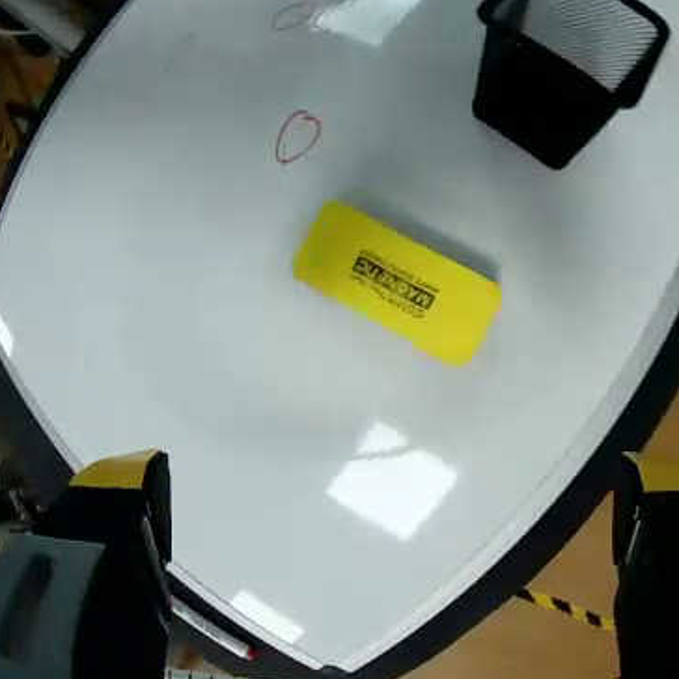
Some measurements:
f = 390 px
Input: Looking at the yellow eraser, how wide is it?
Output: Approximately 1.8 inches
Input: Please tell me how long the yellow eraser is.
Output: Approximately 4.2 inches
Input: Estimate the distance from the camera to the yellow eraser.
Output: Approximately 7.9 inches
